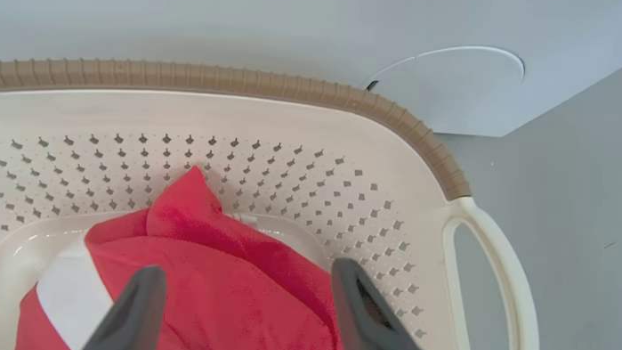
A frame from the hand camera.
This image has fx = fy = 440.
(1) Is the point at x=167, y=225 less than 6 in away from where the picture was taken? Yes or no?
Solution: no
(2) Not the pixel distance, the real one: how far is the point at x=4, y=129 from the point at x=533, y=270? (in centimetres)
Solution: 39.3 cm
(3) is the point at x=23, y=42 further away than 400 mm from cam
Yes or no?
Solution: no
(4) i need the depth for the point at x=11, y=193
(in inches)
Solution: 9.1 in
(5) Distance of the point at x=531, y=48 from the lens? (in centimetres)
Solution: 26.9 cm
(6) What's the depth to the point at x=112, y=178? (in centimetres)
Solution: 25.3 cm
